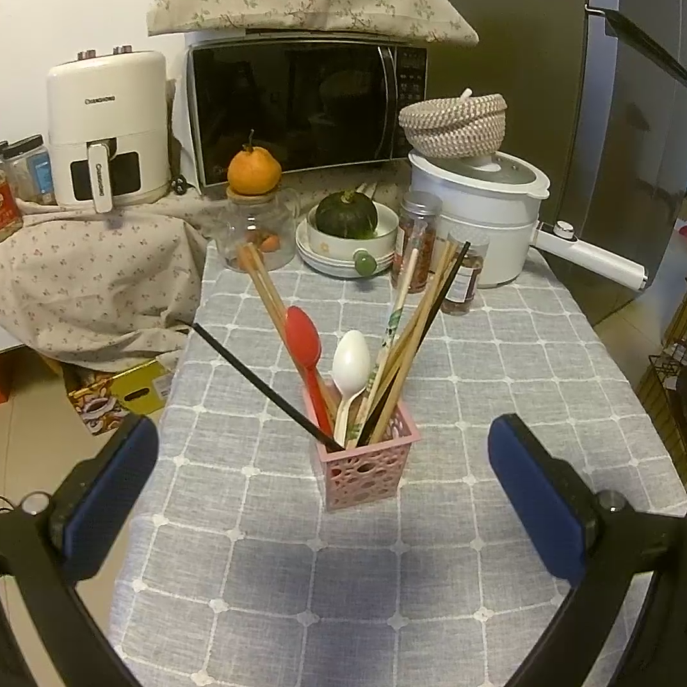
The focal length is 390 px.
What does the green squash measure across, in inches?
It measures about 3.8 inches.

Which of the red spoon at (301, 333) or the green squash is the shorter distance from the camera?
The red spoon.

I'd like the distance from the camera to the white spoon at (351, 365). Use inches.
Somewhere near 12.1 inches.

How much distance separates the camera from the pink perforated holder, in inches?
The depth is 11.5 inches.

